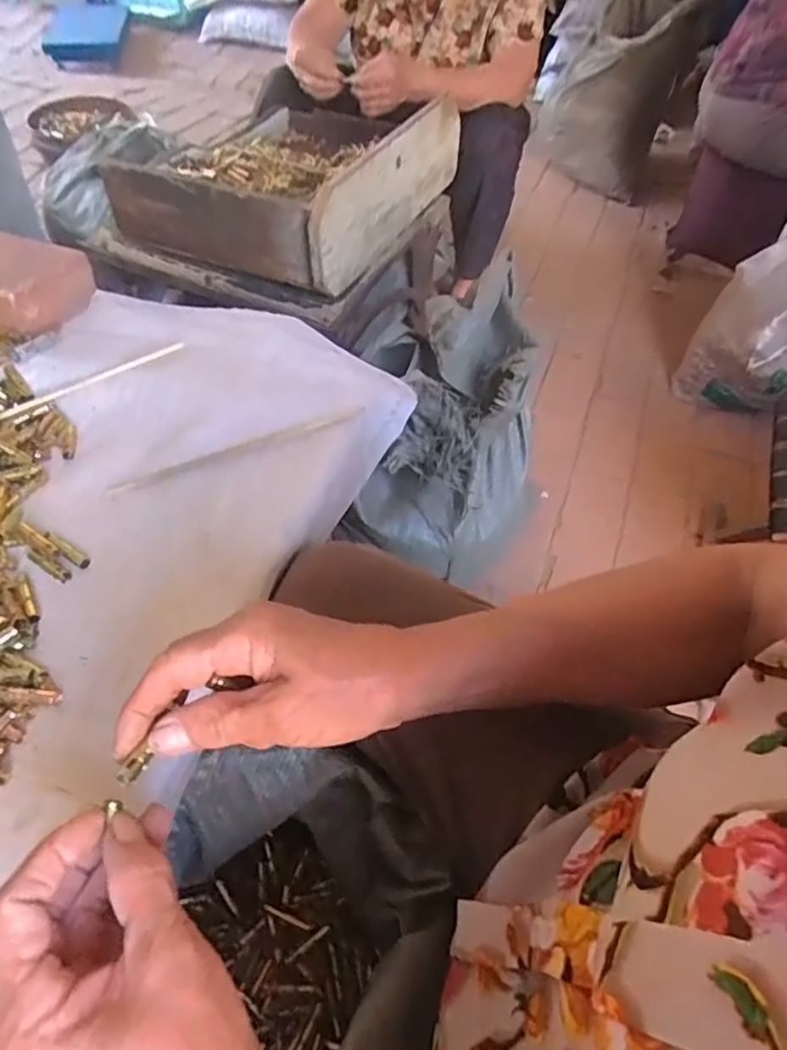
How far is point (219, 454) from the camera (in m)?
0.524
